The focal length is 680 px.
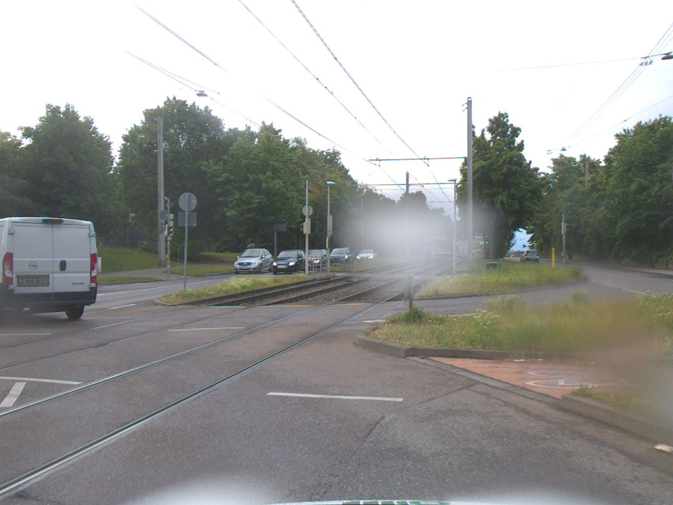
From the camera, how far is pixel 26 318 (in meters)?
14.6

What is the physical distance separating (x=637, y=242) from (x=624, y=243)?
1948 millimetres

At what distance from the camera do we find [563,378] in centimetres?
785

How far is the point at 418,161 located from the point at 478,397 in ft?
128

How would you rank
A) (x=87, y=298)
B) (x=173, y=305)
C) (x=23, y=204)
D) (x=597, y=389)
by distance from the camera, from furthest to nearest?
1. (x=23, y=204)
2. (x=173, y=305)
3. (x=87, y=298)
4. (x=597, y=389)

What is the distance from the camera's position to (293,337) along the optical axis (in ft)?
40.8

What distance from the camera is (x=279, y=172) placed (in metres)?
54.7

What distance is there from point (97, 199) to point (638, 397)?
39.7 meters

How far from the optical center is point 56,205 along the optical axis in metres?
43.2

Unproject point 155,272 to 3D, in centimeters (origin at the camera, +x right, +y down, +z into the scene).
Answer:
(-1166, 119, 4414)

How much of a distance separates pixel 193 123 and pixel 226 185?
585 centimetres

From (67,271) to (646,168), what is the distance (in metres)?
52.6

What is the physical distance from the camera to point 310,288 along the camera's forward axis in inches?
1196

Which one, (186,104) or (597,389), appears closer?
(597,389)

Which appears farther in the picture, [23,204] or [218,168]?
[218,168]

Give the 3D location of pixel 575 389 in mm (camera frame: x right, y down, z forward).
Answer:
(2540, 1387, 7130)

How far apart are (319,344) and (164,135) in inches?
1891

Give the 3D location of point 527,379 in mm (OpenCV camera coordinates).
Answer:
(2198, 1392, 7763)

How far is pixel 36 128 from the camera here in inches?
1644

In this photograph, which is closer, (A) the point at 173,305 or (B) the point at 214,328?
(B) the point at 214,328

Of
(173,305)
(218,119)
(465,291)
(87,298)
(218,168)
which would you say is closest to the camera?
(87,298)

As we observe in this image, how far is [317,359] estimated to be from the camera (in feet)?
32.2

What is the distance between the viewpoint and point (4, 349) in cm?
1127
